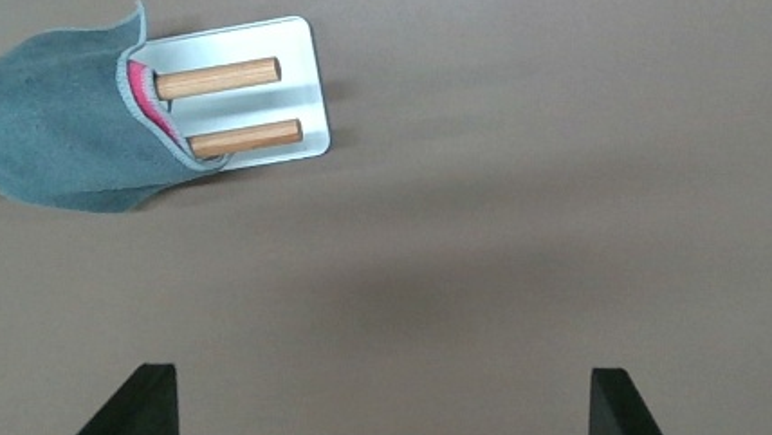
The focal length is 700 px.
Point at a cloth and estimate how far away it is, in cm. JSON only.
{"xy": [51, 121], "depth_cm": 39.3}
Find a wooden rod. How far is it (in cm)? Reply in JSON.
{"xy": [195, 82], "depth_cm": 40.3}
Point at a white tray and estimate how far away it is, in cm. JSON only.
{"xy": [284, 37], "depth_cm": 52.7}
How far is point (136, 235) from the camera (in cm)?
54.8
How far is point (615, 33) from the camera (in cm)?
52.8
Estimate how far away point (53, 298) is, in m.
0.554
